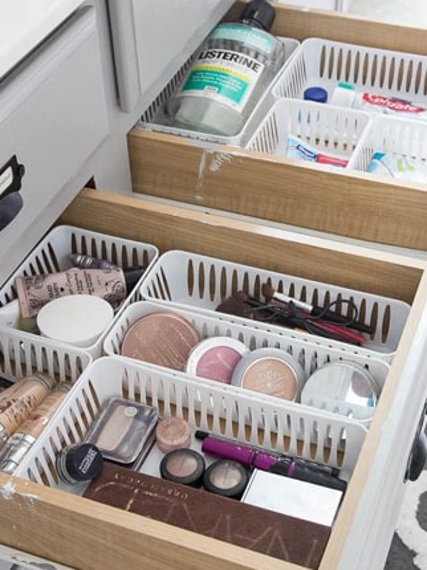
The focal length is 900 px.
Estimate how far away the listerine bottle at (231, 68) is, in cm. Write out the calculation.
Opposite edges: (269, 3), (190, 131)
Physical span across the view ≈ 20.2 cm
Span in the image = √((269 − 190)² + (131 − 3)²) = 150 px
Distance from the camera = focal length × physical span ÷ span in the image = 900 × 20.2 ÷ 150 = 121.2 cm
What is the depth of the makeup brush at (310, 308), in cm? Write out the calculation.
Opposite edges: (262, 290), (372, 333)
Physical span across the view ≈ 12.9 cm
Span in the image = √((372 − 262)² + (333 − 290)²) = 118 px
Distance from the camera = focal length × physical span ÷ span in the image = 900 × 12.9 ÷ 118 = 98.4 cm
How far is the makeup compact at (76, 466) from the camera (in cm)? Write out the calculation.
Opposite edges: (55, 463), (103, 463)
Physical span across the view ≈ 4.4 cm
Span in the image = 103 − 55 = 48 px
Distance from the camera = focal length × physical span ÷ span in the image = 900 × 4.4 ÷ 48 = 82.5 cm
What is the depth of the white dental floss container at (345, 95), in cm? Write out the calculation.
Opposite edges: (343, 82), (343, 107)
Physical span across the view ≈ 3.6 cm
Span in the image = 107 − 82 = 25 px
Distance from the camera = focal length × physical span ÷ span in the image = 900 × 3.6 ÷ 25 = 129.6 cm
